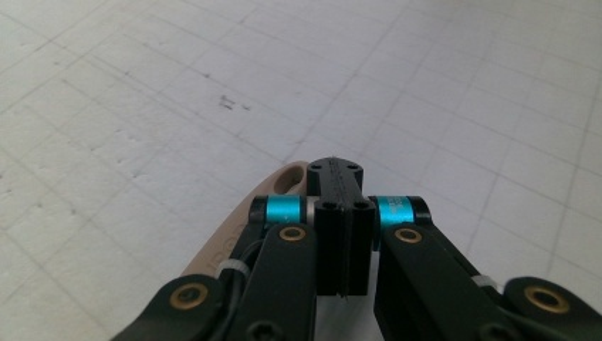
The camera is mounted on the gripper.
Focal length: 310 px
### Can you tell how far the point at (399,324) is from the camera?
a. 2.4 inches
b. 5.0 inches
a

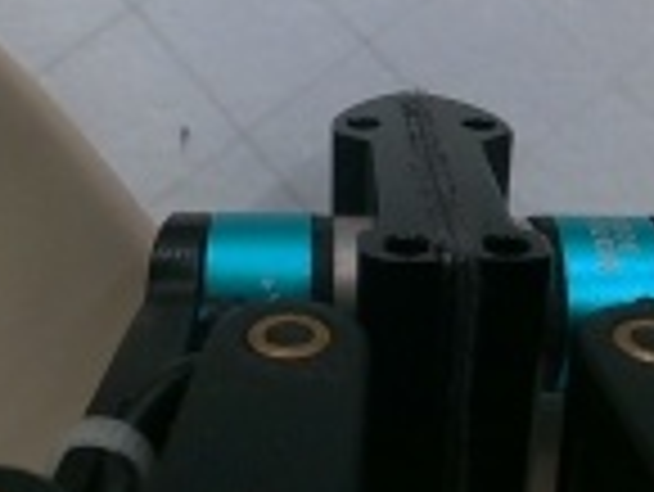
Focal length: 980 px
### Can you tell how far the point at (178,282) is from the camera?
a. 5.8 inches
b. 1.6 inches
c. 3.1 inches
c

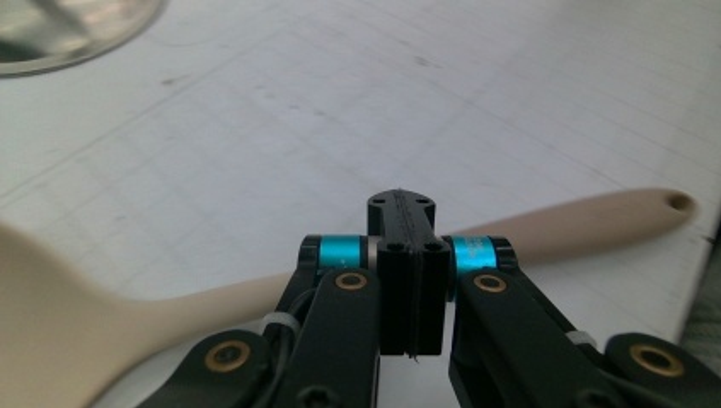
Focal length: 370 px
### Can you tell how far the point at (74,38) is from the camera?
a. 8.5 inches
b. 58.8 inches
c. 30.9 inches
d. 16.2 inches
a

